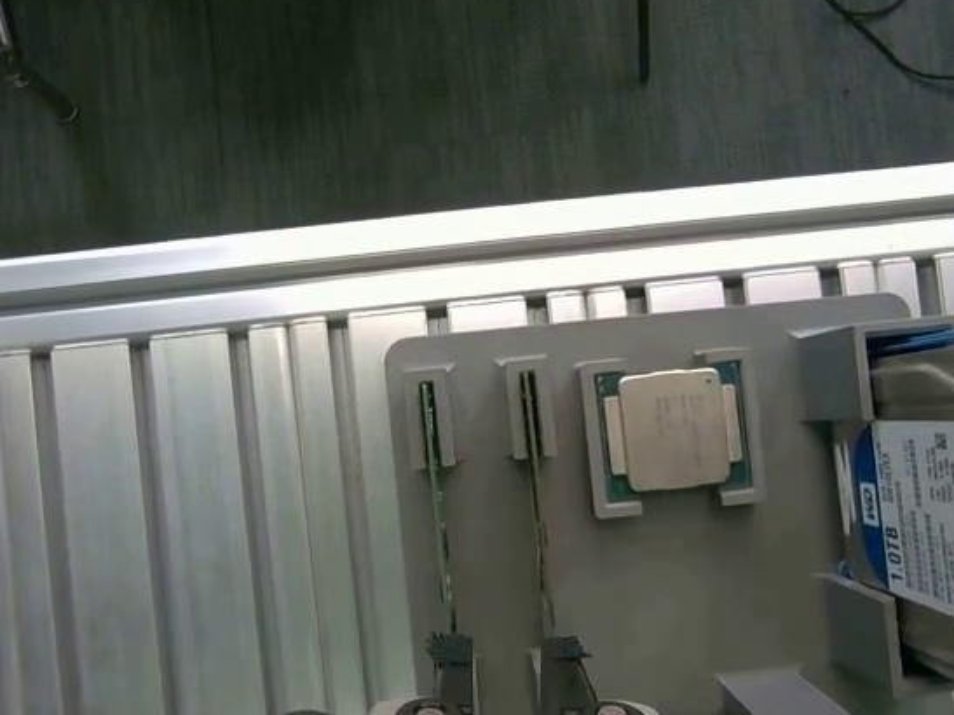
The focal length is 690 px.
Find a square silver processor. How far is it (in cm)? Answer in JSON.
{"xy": [674, 410], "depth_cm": 25.2}
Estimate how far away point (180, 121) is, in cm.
111.7
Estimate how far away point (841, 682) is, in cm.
26.3
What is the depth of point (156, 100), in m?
1.119
